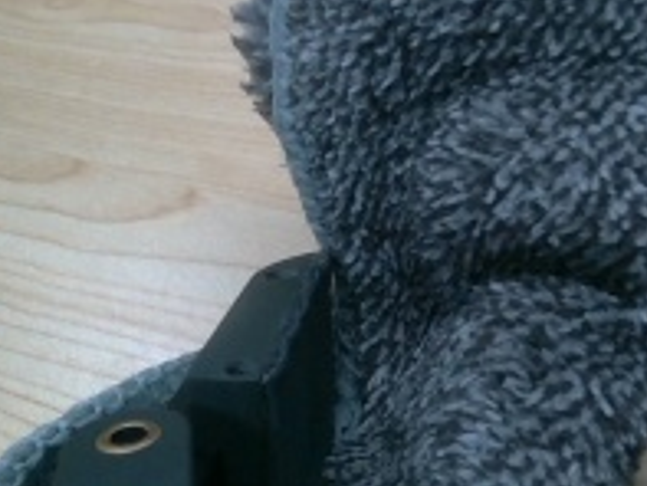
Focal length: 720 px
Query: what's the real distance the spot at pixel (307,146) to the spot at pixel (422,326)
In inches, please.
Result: Approximately 1.1 inches
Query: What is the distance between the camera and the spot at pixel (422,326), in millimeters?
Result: Approximately 90 millimeters
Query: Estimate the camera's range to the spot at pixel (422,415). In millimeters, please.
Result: Approximately 80 millimeters
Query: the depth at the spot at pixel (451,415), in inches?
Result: Approximately 3.0 inches
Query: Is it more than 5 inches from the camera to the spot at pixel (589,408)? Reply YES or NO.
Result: NO
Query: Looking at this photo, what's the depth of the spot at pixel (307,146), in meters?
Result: Approximately 0.094 meters
